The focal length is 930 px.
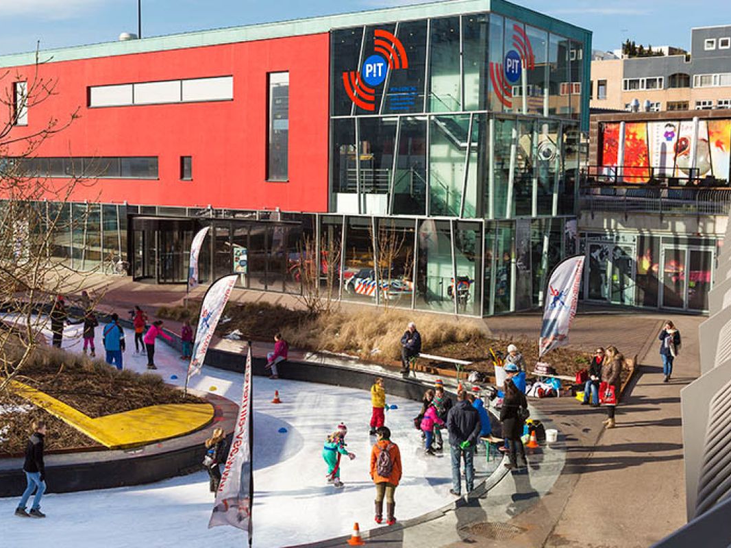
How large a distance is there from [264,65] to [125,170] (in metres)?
10.00

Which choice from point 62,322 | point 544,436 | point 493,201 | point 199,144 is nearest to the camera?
point 544,436

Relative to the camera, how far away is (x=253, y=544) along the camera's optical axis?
1273cm

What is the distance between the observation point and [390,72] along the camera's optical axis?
109ft

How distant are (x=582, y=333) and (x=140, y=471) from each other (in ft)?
54.7

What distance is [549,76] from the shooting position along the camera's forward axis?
34290mm

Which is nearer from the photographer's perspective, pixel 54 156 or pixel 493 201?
pixel 493 201

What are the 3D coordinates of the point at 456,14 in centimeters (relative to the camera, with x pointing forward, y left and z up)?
(3141, -304, 870)

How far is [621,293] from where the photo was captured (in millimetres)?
34974

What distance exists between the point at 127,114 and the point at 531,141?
64.0ft

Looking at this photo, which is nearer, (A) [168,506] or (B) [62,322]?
(A) [168,506]

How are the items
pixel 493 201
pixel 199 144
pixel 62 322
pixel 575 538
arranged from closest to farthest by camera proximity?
pixel 575 538 → pixel 62 322 → pixel 493 201 → pixel 199 144

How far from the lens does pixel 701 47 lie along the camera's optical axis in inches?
3169

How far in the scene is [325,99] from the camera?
35342mm

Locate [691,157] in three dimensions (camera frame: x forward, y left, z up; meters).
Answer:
(43.56, -14.94, 5.36)

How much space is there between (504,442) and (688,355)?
12027 mm

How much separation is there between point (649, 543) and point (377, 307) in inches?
804

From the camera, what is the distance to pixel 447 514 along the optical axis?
12873 millimetres

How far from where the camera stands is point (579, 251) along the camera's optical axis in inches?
1425

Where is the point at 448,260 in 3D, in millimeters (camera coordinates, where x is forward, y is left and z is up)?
(32279, -2842, 460)

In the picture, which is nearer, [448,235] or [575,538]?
[575,538]

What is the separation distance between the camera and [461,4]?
3134 cm

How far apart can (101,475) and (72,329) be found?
16.6m
